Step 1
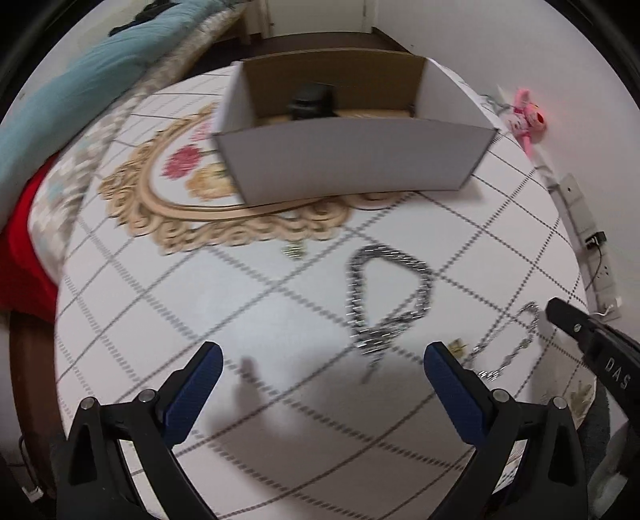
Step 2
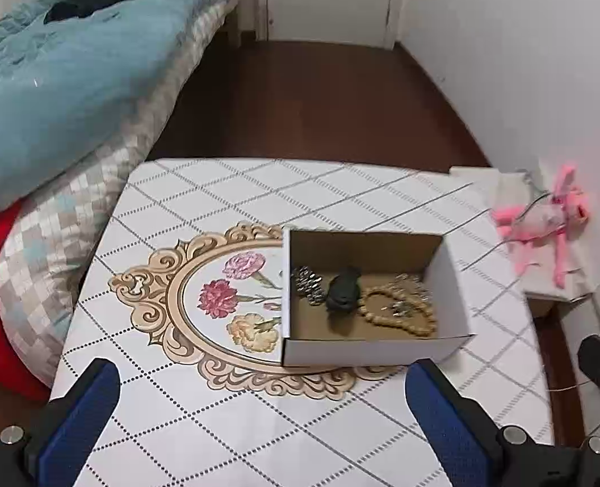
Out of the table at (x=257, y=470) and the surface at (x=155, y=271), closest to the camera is the table at (x=257, y=470).
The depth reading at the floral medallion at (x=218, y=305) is 356mm.
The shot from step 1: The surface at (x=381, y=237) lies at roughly 157mm from the camera.
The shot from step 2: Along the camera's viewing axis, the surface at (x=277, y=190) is 471mm out.
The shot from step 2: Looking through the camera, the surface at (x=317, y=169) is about 503mm away.
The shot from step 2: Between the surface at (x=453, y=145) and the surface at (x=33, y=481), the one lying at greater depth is the surface at (x=453, y=145).
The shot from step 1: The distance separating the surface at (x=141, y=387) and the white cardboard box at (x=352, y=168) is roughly 206mm.
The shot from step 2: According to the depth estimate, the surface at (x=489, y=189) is 876mm from the camera.
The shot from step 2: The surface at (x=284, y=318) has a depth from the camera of 277mm.
